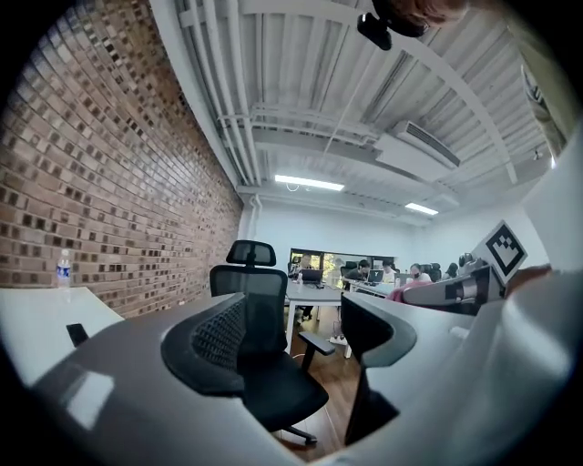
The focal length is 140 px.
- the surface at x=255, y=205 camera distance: 3.11 m
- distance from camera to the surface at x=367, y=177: 2.60 m
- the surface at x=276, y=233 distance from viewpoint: 3.33 m
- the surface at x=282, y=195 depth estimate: 2.85 m
